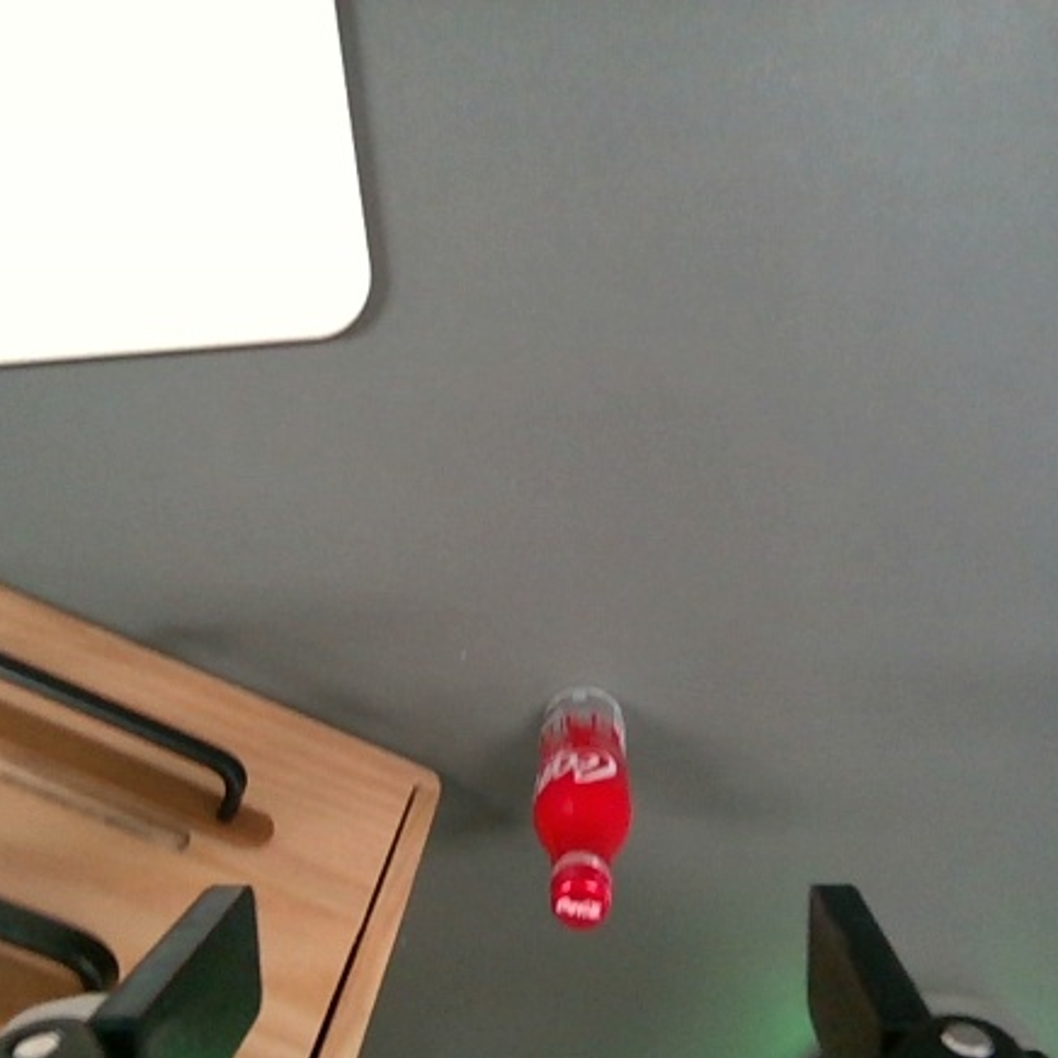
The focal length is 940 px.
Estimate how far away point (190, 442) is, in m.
0.538
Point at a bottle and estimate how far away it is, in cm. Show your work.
Location: (583, 811)
Edge pixels: (535, 808), (629, 808)
Size in pixels = 629 - 535 = 94 px
True size ≈ 4.9 cm
Depth = focal length × true size / size in pixels = 940 × 4.9 / 94 = 49.0 cm
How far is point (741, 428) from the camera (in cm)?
54.0
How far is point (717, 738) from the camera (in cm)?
60.3
